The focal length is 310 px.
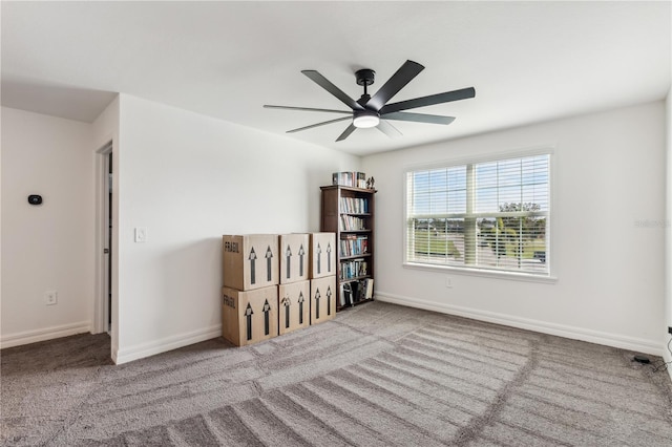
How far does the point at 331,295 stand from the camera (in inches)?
158

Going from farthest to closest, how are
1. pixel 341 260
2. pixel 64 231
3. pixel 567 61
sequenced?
pixel 341 260, pixel 64 231, pixel 567 61

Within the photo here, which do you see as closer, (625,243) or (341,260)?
(625,243)

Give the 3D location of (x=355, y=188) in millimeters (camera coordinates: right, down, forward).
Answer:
(286, -518, 4559)

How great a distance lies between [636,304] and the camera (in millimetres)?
2979

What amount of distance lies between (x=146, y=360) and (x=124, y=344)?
23 centimetres

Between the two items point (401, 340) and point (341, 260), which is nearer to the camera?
point (401, 340)

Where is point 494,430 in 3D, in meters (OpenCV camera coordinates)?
(0.94, 1.23, 1.83)

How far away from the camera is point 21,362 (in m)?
2.68

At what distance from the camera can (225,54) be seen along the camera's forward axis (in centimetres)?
211

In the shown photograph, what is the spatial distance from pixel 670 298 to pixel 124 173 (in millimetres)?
4793

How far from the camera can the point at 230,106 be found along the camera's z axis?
120 inches

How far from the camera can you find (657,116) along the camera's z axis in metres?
2.88

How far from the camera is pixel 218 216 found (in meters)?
3.43

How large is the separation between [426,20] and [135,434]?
2905 millimetres

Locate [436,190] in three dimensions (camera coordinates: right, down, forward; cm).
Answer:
(144, -48, 445)

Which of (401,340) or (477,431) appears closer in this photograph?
(477,431)

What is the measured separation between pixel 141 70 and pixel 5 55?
78cm

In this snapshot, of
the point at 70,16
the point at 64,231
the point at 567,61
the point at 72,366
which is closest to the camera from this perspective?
the point at 70,16

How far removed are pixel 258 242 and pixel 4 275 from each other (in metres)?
2.44

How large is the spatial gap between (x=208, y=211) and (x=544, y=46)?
320 cm

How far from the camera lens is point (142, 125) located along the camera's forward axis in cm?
286

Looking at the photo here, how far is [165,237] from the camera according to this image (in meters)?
3.00
